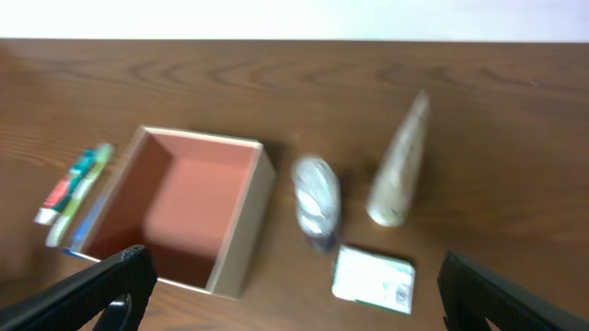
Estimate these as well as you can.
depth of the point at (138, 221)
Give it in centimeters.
45.7 cm
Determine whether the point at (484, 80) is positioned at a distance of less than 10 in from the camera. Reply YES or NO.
NO
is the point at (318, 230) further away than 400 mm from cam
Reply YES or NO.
NO
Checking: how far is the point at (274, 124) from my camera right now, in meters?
0.518 m
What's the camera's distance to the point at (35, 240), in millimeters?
484 mm
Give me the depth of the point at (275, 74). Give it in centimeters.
57.6 cm
